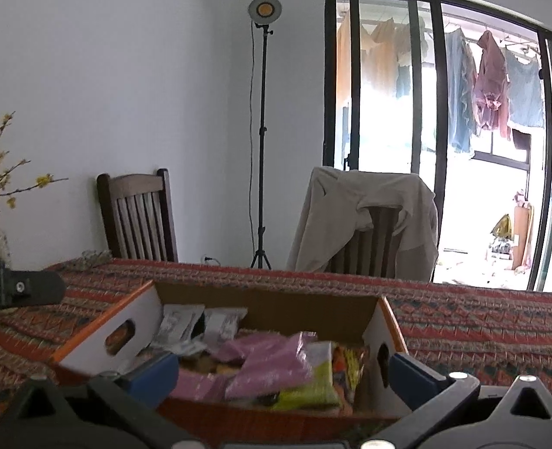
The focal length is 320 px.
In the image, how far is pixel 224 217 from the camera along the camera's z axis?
1.980 m

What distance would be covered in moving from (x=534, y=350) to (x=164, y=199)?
1.241 meters

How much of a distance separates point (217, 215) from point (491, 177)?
3.075 meters

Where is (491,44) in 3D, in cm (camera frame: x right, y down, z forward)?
(180.3, -167.4, 200.7)

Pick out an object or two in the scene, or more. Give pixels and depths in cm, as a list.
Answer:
- patterned tablecloth (479,326): 43.9 cm

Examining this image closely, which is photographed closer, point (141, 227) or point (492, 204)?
point (141, 227)

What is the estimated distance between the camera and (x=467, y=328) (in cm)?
43.5

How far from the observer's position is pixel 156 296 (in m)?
0.437

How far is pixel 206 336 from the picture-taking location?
370 millimetres

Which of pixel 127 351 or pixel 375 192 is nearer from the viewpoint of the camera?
pixel 127 351

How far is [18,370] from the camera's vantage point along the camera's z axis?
0.289 metres

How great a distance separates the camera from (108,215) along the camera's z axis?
889 millimetres

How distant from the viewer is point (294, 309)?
412mm

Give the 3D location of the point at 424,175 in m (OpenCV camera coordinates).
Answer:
(0.948, -0.343, 1.923)

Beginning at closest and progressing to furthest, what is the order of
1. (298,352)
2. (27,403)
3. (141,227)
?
(27,403) < (298,352) < (141,227)

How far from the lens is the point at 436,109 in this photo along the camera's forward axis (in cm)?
179.2

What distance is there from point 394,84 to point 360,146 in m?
0.522

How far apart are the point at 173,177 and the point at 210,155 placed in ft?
1.377
